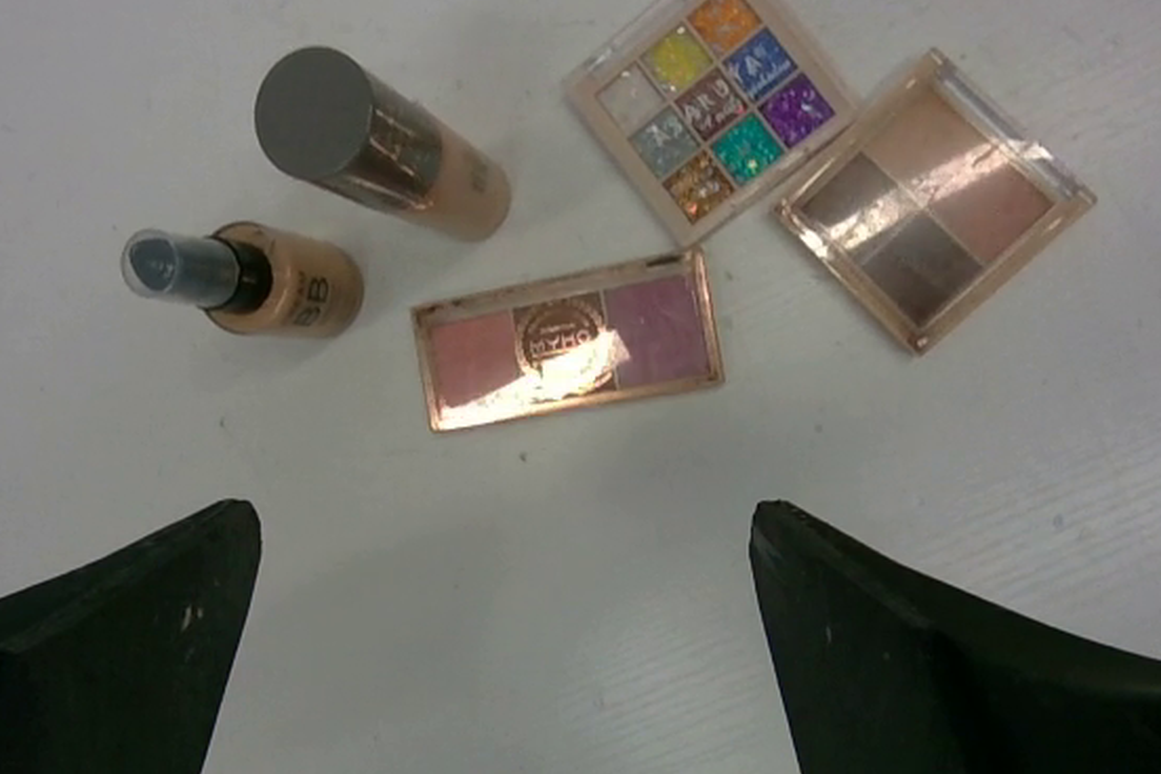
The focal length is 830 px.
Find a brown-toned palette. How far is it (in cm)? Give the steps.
Position in the image: (932, 200)
Opposite edges: (844, 289), (1012, 121)
Size in the image = √((1012 - 844)² + (289 - 121)²) = 238 px
Actual size ≈ 7.0 cm
Depth = focal length · actual size / size in the image = 830 · 7.0 / 238 = 24.4 cm
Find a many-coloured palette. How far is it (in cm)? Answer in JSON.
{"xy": [711, 89], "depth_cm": 26.9}
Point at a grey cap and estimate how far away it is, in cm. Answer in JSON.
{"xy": [383, 144], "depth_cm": 19.2}
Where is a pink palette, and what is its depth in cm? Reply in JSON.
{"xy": [566, 337], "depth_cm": 28.5}
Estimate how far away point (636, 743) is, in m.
0.29
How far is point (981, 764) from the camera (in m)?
0.07
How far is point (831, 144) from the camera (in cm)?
26.1
